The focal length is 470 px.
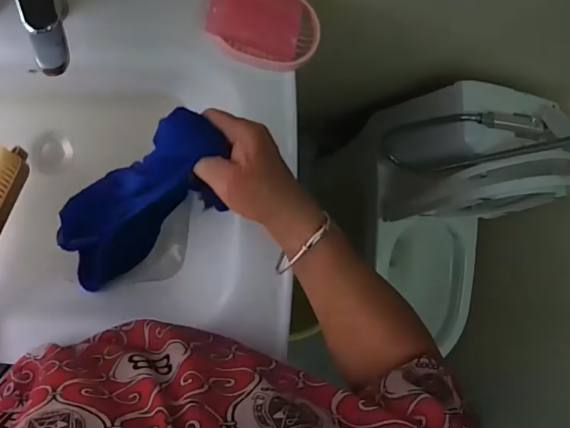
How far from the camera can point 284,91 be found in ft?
1.783

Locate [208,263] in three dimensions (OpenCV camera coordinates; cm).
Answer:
(-9.1, 6.0, 55.9)

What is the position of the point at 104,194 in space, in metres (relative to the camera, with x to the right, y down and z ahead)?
(-0.198, -0.021, 0.486)

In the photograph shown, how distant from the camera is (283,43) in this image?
1.701 ft

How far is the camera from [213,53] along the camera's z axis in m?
0.511

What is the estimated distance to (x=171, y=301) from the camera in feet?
1.777

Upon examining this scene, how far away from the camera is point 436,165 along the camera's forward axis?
3.137 ft

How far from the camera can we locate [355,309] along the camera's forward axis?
400 mm

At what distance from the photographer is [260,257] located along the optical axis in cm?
54.6

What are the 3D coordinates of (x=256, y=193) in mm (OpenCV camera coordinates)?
(-22, -16, 367)

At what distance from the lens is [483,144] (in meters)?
0.827

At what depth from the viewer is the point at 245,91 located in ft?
1.752
